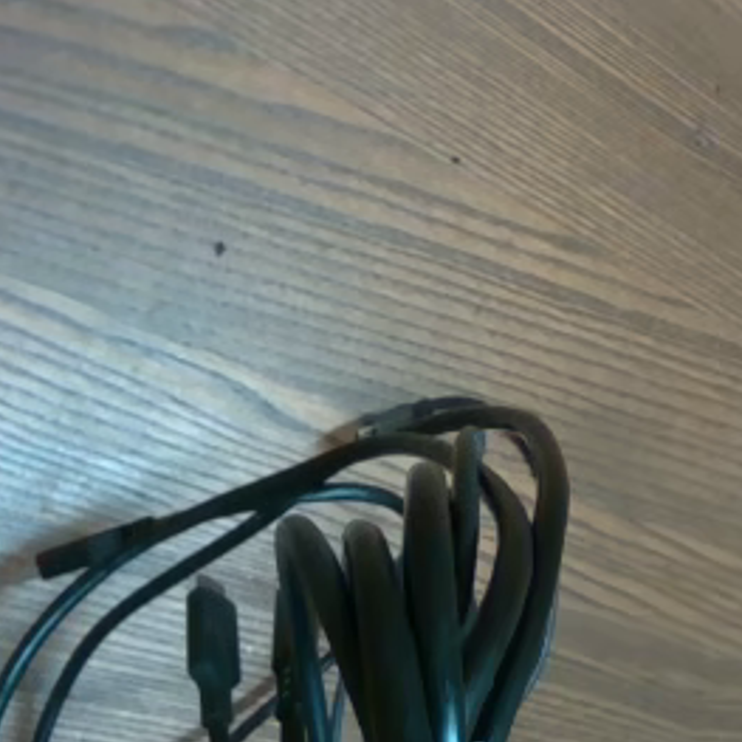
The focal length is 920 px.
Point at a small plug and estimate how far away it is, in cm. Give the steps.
Location: (213, 647)
Edges: (213, 582), (213, 723)
Size in the image = 723 - 582 = 141 px
Real size: about 4.9 cm
Distance = focal length * real size / size in the image = 920 * 4.9 / 141 = 32.0 cm
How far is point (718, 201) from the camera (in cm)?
49.7
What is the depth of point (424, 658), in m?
0.090
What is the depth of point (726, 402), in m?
0.486
